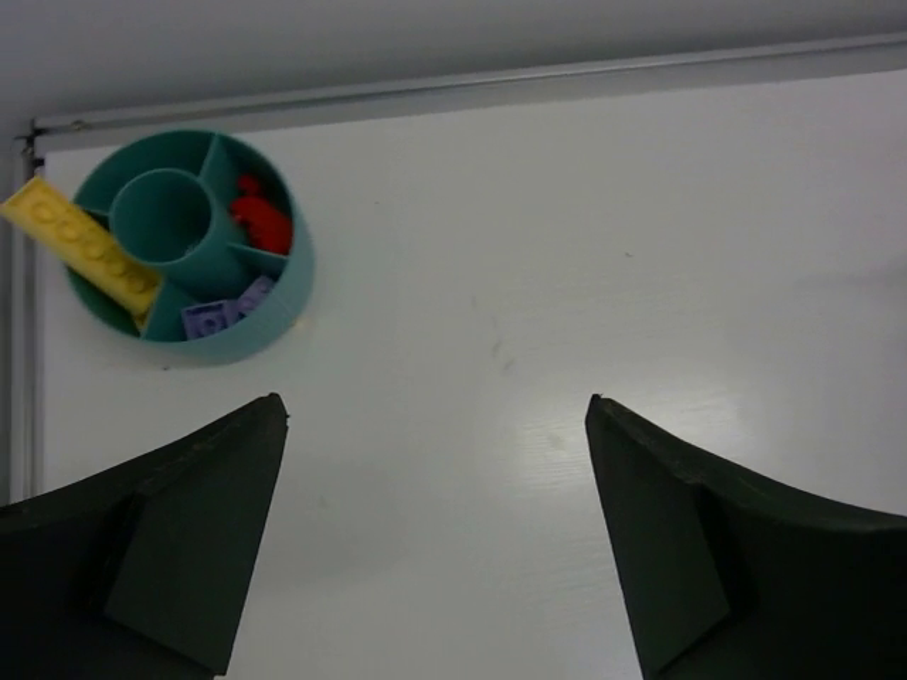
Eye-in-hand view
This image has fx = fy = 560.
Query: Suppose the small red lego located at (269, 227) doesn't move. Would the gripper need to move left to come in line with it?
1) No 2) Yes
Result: 2)
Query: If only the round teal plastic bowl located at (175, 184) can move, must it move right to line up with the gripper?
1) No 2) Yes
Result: 2)
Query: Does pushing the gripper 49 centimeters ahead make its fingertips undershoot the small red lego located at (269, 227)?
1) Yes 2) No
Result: 2)
